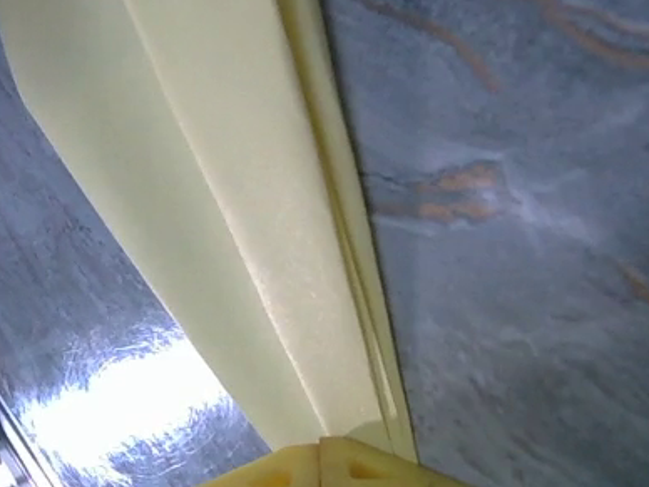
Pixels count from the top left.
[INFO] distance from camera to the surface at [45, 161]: 15 centimeters
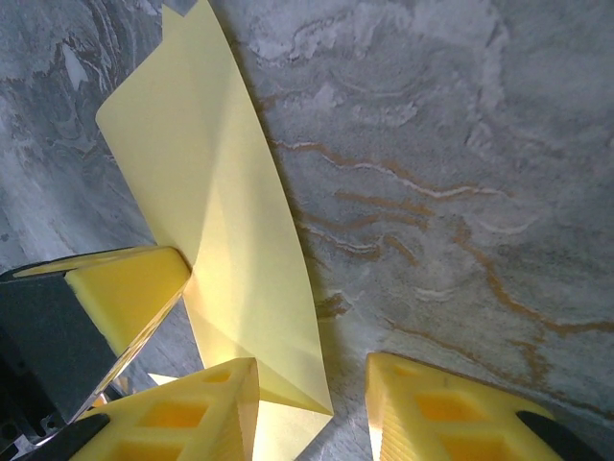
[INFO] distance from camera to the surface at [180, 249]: 15 centimeters
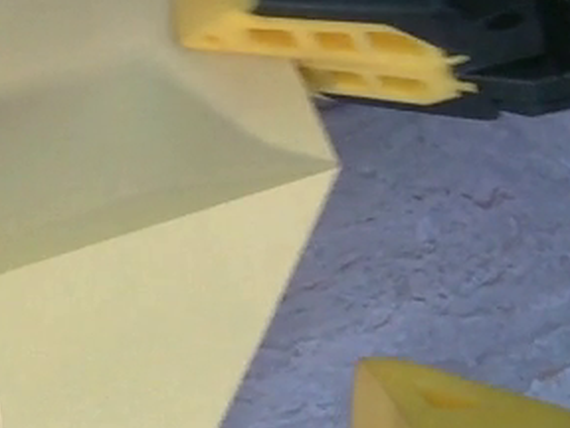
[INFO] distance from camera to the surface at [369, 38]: 14 centimeters
